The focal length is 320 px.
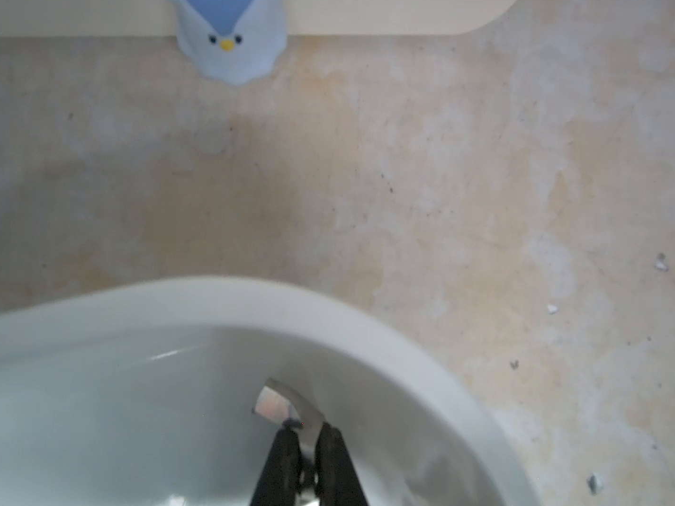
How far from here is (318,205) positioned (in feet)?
0.355

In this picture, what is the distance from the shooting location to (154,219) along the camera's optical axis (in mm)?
100

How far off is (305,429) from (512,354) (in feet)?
0.253

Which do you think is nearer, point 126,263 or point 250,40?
point 250,40

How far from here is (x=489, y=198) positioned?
11.7cm

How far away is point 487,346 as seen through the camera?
4.53 inches

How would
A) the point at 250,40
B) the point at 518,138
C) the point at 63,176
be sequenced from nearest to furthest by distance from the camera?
1. the point at 250,40
2. the point at 63,176
3. the point at 518,138

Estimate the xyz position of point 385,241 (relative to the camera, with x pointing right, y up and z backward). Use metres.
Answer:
(0.016, 0.004, -0.111)

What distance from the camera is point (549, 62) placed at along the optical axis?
12.2 centimetres

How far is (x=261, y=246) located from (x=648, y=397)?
150 mm

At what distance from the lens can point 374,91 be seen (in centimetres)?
11.2

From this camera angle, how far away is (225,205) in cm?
10.3

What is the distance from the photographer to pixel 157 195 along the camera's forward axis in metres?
0.100

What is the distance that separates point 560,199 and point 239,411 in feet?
0.429

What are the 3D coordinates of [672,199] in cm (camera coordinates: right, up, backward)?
(12.4, 1.9, -12.7)

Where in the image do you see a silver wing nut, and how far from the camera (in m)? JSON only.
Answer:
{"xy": [286, 408], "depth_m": 0.095}

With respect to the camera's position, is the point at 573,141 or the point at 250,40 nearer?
the point at 250,40
